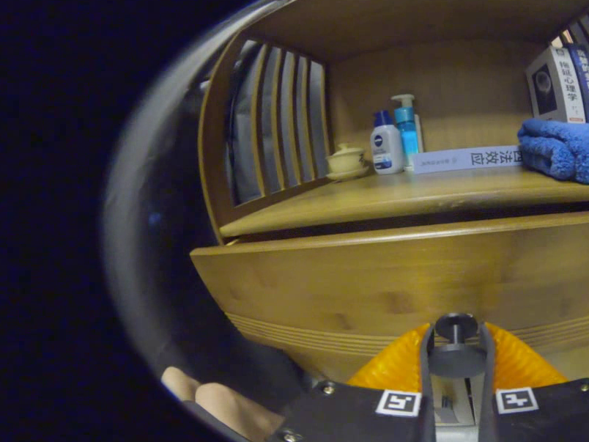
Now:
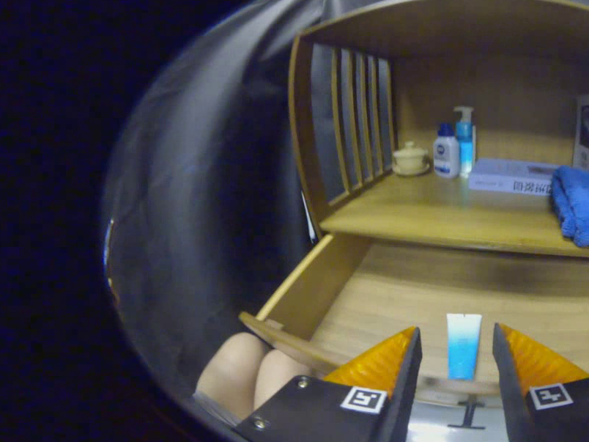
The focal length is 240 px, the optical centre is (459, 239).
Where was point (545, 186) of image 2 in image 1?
[512, 153]
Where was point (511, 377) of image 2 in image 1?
on the gripper
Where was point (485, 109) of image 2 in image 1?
[427, 98]
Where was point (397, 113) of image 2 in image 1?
[332, 117]
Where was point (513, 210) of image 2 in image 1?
[476, 174]
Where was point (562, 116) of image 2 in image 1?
[513, 94]
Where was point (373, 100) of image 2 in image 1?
[304, 100]
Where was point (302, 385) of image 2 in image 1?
on the gripper
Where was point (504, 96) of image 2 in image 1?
[445, 81]
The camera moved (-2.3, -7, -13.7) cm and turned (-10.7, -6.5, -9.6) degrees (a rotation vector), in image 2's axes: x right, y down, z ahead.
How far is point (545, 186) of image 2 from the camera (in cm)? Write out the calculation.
Same point in image 1: (512, 153)
Lens distortion: too large to triangulate
Depth ≈ 42.3 cm
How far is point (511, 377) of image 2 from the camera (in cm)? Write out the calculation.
Same point in image 1: it moves with the camera, so can't triangulate
Depth ≈ 8.6 cm
